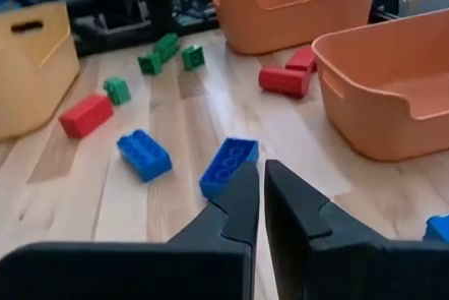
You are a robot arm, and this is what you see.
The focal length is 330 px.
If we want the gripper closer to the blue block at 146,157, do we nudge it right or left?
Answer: left
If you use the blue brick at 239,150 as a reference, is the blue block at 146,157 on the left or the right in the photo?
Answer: left
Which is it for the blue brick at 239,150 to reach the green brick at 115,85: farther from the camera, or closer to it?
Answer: farther
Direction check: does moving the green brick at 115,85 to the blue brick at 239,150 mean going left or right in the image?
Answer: right
